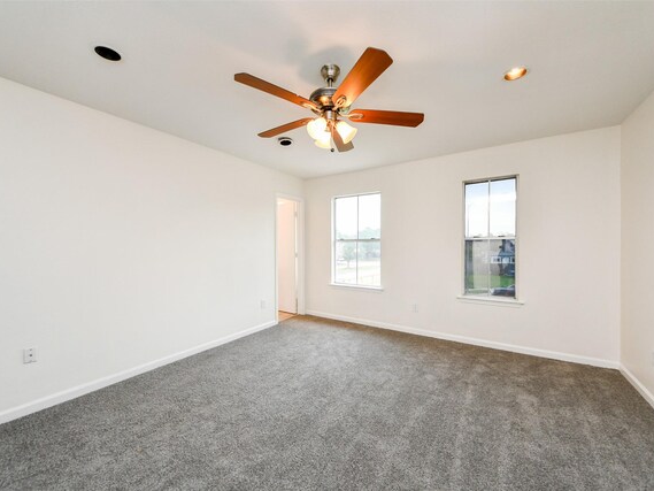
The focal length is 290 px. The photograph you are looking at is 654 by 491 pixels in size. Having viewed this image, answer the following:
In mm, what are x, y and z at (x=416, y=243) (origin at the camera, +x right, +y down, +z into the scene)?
(1311, -33, 4161)

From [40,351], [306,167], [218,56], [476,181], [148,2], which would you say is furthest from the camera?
[306,167]

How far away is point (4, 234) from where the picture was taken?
214 centimetres

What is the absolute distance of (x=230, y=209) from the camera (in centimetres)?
393

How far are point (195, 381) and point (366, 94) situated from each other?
3.03 meters

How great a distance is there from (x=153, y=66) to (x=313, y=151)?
199 centimetres

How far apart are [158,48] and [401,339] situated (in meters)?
3.92

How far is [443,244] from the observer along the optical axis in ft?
13.0

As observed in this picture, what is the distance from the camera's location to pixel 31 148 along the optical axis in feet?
7.44

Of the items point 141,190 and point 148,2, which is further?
point 141,190

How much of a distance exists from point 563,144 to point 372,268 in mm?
2828

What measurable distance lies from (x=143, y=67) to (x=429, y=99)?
7.22ft

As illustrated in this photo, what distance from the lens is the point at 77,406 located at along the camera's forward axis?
233cm

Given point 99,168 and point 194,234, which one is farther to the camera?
point 194,234

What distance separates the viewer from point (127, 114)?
2.71m

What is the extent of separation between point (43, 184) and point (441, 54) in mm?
3187

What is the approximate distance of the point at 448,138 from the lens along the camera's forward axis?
3.31m

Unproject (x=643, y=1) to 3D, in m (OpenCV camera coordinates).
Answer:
(1.64, -1.26, 1.48)

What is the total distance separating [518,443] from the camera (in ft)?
6.17

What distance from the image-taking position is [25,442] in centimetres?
191

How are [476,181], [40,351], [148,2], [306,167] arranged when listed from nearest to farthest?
[148,2] → [40,351] → [476,181] → [306,167]

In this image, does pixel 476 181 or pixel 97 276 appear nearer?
pixel 97 276

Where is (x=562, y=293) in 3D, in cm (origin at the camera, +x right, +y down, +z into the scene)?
(267, 55, 324)
